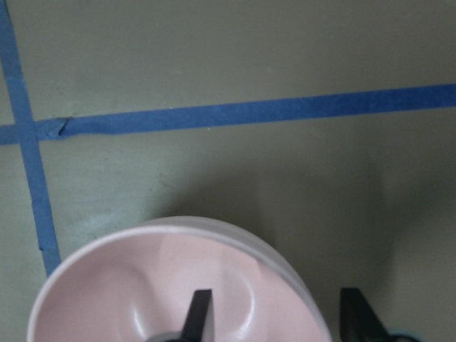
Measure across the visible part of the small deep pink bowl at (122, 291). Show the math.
True size ~ 9.8 cm
Edges: (40, 292), (308, 292)
Size in pixels = 308 - 40 = 268 px
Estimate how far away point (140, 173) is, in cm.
18.3
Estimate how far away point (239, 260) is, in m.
0.181
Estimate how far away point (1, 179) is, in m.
0.191
